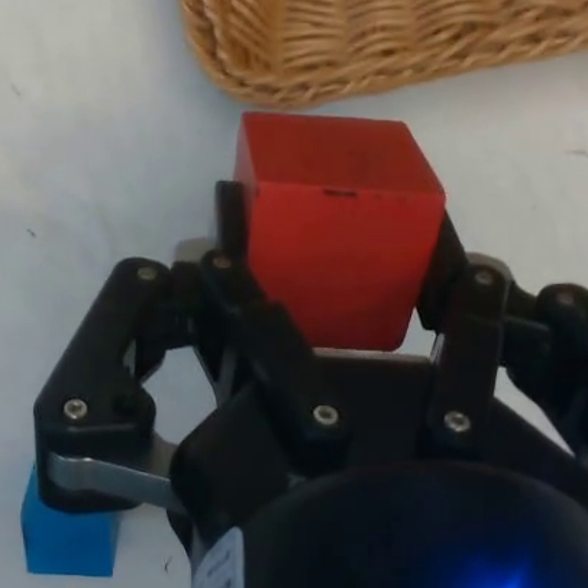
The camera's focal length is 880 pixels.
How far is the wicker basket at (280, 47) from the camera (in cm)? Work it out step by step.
Real size ≈ 13.7 cm
Opposite edges: (194, 48), (580, 48)
Apparent size = 580 - 194 = 386 px
Distance from the camera = focal length × real size / apparent size = 880 × 13.7 / 386 = 31.2 cm
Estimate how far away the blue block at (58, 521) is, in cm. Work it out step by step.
Real size ≈ 5.3 cm
Opposite edges: (21, 520), (117, 524)
Apparent size = √((117 - 21)² + (524 - 520)²) = 96 px
Distance from the camera = focal length × real size / apparent size = 880 × 5.3 / 96 = 48.6 cm
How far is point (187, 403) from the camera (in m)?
0.490
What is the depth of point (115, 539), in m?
0.529
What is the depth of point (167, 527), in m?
0.550
